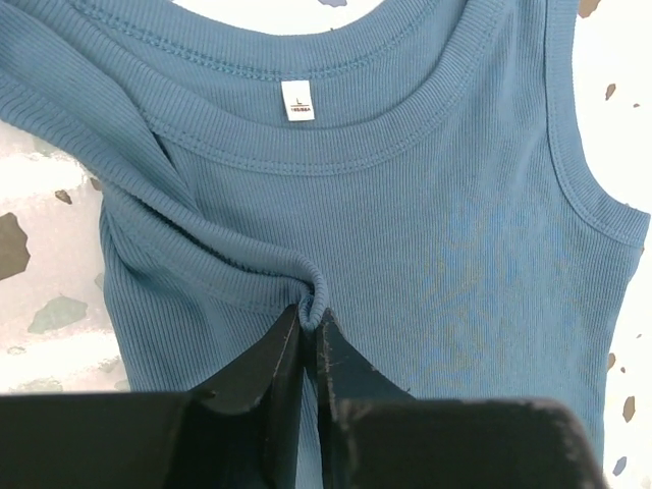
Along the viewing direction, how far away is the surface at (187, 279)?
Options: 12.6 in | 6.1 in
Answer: 6.1 in
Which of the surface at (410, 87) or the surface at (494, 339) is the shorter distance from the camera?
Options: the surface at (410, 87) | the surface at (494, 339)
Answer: the surface at (410, 87)
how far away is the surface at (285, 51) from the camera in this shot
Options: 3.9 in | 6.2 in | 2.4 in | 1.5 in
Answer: 6.2 in
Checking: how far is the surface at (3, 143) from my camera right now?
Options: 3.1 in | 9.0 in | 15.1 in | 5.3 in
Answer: 5.3 in
